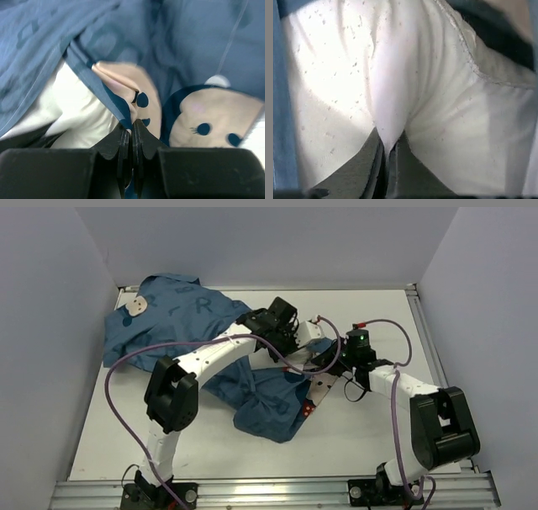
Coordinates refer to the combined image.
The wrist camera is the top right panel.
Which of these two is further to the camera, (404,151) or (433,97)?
(433,97)

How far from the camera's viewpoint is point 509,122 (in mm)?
154

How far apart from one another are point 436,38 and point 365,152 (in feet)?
0.23

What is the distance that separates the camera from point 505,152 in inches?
5.96

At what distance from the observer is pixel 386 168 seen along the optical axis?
9.6 cm

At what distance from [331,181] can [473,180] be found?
8.4cm

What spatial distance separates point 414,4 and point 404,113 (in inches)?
2.12

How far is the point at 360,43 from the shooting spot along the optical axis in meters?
0.15

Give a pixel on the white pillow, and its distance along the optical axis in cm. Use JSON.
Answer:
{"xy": [358, 55], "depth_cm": 14.8}

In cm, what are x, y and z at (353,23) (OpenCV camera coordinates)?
(-2.6, -3.7, 14.8)

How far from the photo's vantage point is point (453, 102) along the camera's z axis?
6.01 inches

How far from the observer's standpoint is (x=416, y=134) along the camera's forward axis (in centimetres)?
14.7

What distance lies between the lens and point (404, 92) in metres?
0.14

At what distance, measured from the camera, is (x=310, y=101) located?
0.15 meters

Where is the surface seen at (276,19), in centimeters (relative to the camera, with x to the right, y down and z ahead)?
(-6.5, -4.0, 15.3)

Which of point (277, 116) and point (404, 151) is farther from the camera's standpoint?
point (277, 116)

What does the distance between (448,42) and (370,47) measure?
0.128 ft
